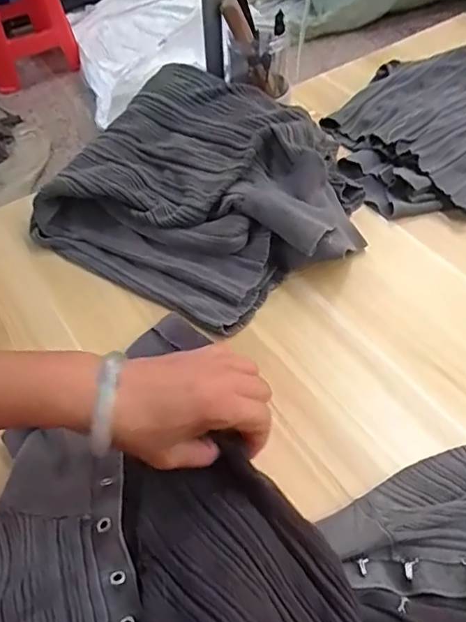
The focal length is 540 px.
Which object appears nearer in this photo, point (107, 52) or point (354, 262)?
point (354, 262)

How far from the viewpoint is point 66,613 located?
1.139 ft

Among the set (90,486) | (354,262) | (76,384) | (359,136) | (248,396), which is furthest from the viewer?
(359,136)

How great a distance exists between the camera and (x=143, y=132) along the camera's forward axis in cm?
60.4

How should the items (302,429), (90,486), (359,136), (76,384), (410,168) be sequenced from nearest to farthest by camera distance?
(76,384) → (90,486) → (302,429) → (410,168) → (359,136)

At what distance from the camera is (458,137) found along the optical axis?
622 millimetres

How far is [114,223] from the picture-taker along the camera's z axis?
0.565 metres

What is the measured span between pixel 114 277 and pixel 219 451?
0.800 ft

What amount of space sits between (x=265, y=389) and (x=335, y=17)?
2.400 meters

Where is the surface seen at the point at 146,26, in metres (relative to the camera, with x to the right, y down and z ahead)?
(-0.377, -1.239, 2.415)

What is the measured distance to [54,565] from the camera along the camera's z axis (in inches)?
14.33

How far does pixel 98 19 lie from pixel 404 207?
2.342 meters

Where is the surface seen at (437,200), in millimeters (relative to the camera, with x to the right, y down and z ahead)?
(224, -120, 593)

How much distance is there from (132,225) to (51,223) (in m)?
0.089

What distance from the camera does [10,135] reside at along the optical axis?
1.848 m

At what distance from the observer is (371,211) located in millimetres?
607

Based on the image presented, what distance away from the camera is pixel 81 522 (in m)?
0.384

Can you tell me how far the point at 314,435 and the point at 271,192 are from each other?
229 mm

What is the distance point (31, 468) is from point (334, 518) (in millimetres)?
233

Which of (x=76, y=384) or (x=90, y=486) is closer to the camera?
(x=76, y=384)

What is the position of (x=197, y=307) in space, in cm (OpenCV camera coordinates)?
(-3.4, -0.3, 51.2)

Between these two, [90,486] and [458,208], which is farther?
[458,208]

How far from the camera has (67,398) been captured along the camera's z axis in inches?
12.76
